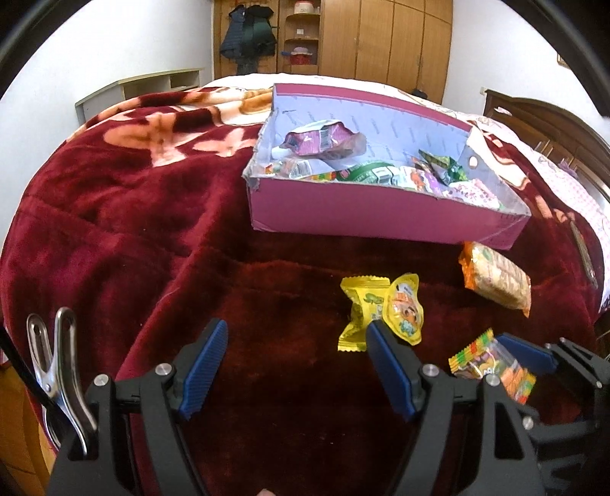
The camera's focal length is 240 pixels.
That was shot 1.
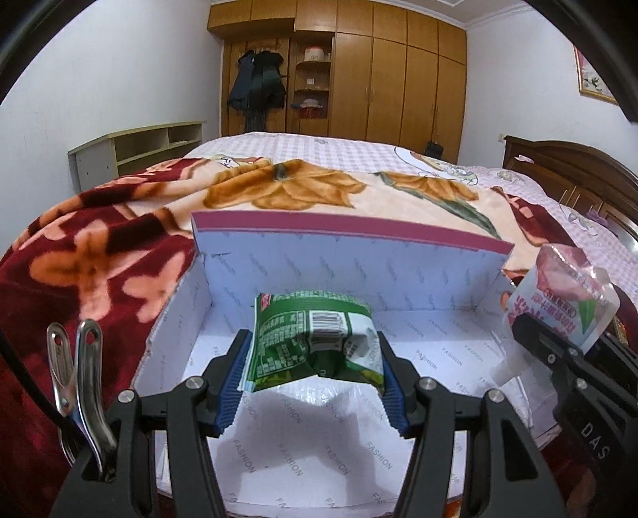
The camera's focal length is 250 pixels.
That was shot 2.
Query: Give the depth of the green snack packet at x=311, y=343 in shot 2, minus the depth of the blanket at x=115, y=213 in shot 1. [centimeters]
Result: -5.7
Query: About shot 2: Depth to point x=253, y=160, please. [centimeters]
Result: 62.8
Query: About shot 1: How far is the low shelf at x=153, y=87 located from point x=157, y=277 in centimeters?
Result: 172.3
